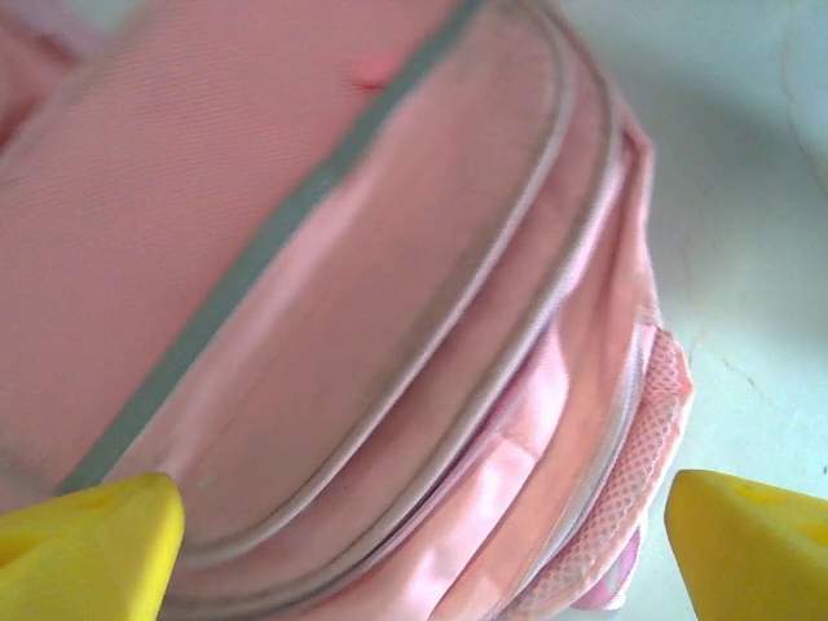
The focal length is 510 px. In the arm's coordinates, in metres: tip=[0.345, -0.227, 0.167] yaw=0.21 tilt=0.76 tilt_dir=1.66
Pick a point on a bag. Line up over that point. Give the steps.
Bag: at (326, 274)
Where the gripper would land: (401, 488)
Error right in the picture: about -0.023 m
Error up in the picture: about 0.057 m
Picture right, in the arm's axes = (cos(yaw), sin(yaw)) = (cos(0.21), sin(0.21)) = (0.978, 0.208)
Picture up, in the arm's axes = (-sin(yaw), cos(yaw)) = (-0.208, 0.978)
Move = error right * picture right + error up * picture up = -0.023 * (0.978, 0.208) + 0.057 * (-0.208, 0.978) = (-0.034, 0.051) m
Goal = tip + move = (0.345, -0.227) + (-0.034, 0.051) = (0.311, -0.176) m
Distance to move = sqrt((-0.034)^2 + 0.051^2) = 0.061 m
Lined up already (within 0.02 m)? 0.061 >= 0.02, so no
